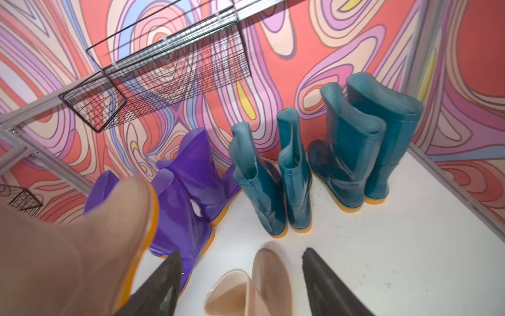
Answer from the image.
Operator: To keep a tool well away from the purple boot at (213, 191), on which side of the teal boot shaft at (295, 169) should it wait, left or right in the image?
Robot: Right
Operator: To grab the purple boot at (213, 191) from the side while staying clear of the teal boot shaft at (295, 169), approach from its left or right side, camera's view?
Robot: Left
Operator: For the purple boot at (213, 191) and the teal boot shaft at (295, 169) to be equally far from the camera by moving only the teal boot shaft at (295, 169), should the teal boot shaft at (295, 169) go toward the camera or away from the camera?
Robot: Away from the camera
